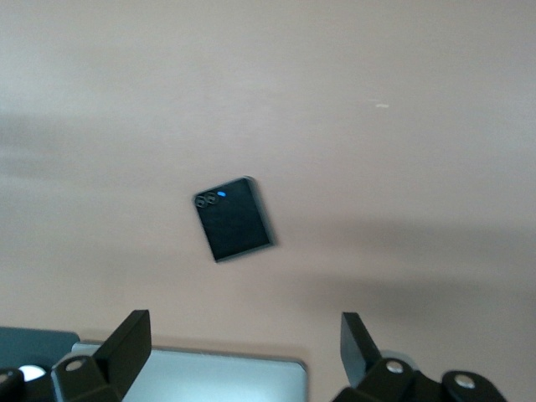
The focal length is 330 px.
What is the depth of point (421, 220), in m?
0.34
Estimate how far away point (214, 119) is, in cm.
35.8
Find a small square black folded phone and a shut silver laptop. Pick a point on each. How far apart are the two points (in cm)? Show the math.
Small square black folded phone: at (232, 219), depth ~ 36.3 cm
Shut silver laptop: at (184, 378), depth ~ 39.3 cm
Difference in the image plane ~ 20.6 cm
Depth difference = 39.3 - 36.3 = 3.0 cm
Straight-line distance = sqrt(difference in the image plane**2 + depth difference**2) = sqrt(20.6**2 + 3.0**2) = 20.8 cm
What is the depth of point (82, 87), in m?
0.38
